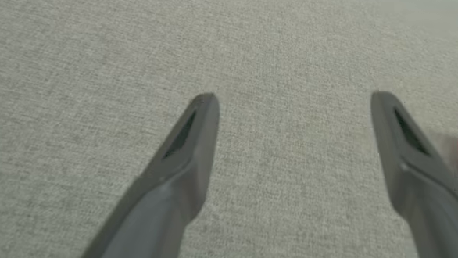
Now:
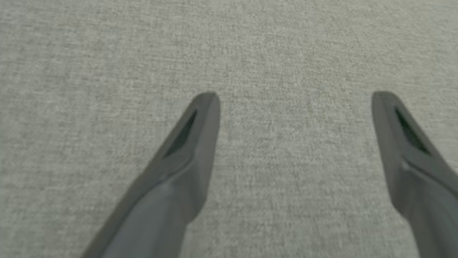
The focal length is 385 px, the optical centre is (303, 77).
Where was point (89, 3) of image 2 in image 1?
[231, 3]
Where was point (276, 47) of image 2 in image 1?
[333, 44]
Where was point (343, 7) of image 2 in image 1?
[377, 30]
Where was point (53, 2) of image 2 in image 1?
out of view
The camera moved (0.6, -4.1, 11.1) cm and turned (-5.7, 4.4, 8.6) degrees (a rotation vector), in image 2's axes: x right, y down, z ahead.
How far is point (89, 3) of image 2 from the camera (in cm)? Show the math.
Same point in image 1: (231, 3)
Lens distortion: small
With the camera's turn undone = (231, 3) rotated by (5.7, -4.4, -8.6) degrees = (184, -25)
Disparity in x = 184 - 89 = 95 px
Pixels from centre = 184 - 303 = -119 px
Depth = (focal length * move right - pixels from centre * move ahead) / disparity = (385 * 0.6 - (-119) * 11.1) / 95 = (231 - (-1320.9)) / 95 = 1551.9 / 95 = 16.3 cm
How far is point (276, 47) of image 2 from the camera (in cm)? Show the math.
Same point in image 1: (333, 44)
Lens distortion: small
With the camera's turn undone = (333, 44) rotated by (5.7, -4.4, -8.6) degrees = (295, 3)
Disparity in y = 3 - 47 = -44 px
Pixels from centre = 3 - 77 = -74 px
Depth = (focal length * move down - pixels from centre * move ahead) / disparity = (385 * (-4.1) - (-74) * 11.1) / (-44) = (-1578.5 - (-821.4)) / (-44) = -757.1 / (-44) = 17.2 cm
